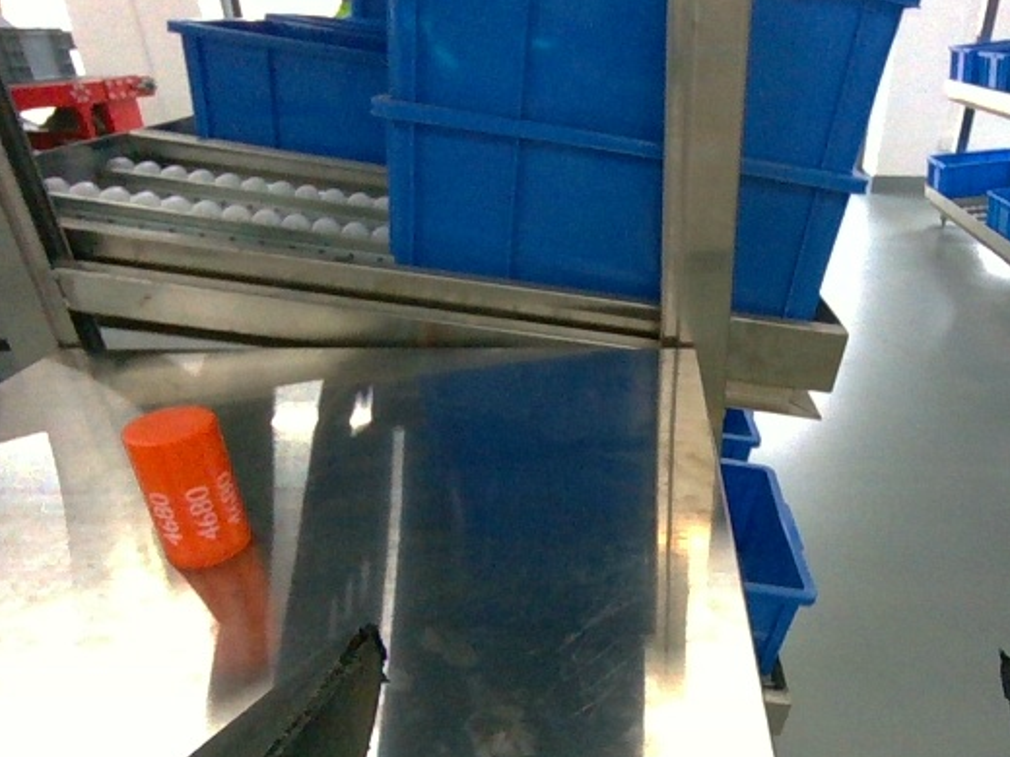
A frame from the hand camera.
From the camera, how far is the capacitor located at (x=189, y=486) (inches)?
Maybe 16.7 inches.
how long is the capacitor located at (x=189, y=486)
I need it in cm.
Roughly 9.6 centimeters.
